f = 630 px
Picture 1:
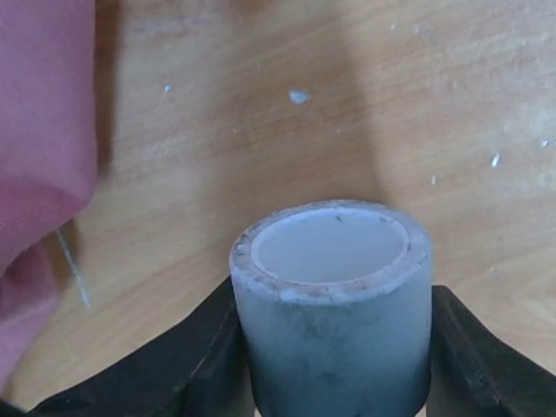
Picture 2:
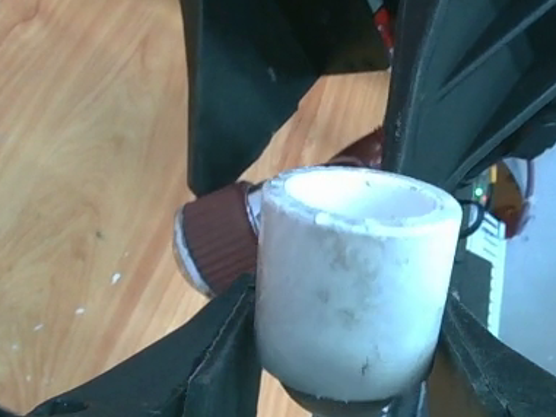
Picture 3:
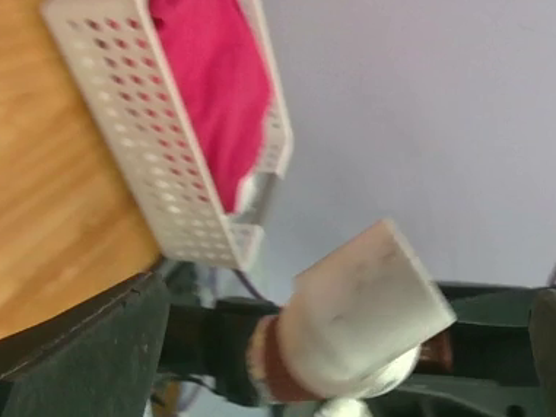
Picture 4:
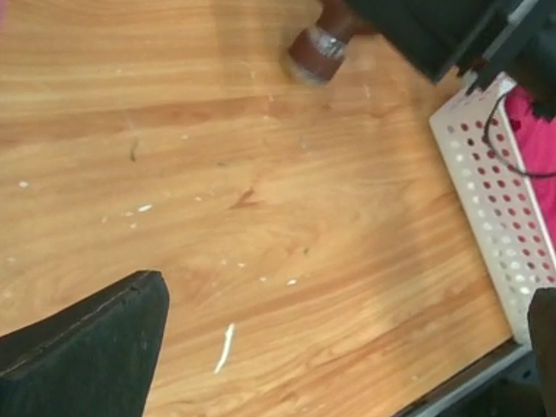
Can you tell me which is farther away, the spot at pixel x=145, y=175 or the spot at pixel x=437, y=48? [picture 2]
The spot at pixel x=145, y=175.
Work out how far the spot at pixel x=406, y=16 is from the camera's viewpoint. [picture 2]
155 mm.
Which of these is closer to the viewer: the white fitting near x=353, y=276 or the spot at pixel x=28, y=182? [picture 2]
The white fitting near x=353, y=276.
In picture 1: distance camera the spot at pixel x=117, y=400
78 mm.
